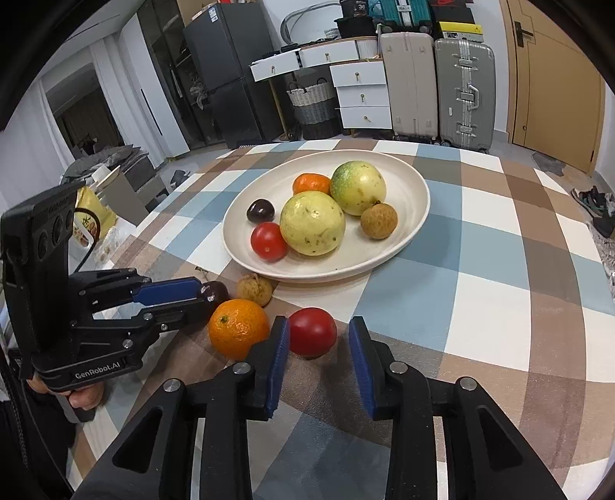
The spot at <434, 88> sits 111.3 cm from the camera.
The spot at <454, 158> and the red tomato at <312, 332> differ in depth, and the closer of them is the red tomato at <312, 332>.
The depth of the spot at <188, 323> is 17.2 cm.
Out of the spot at <364, 335> and the spot at <331, 309>, closest to the camera is the spot at <364, 335>.
The depth of the spot at <340, 221> is 18.5 cm.
The camera depth at the spot at <335, 277> is 16.9 cm.
